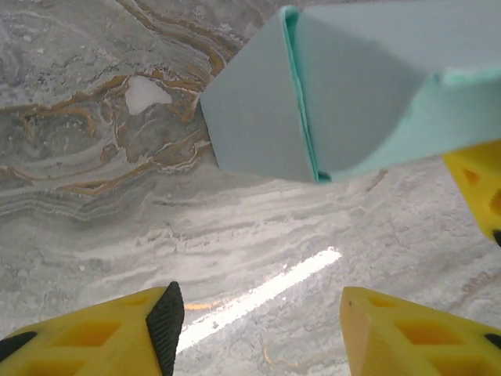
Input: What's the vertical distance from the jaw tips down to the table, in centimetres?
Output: ~8 cm
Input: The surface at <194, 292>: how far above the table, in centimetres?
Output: ~0 cm
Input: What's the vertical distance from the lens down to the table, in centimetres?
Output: ~16 cm
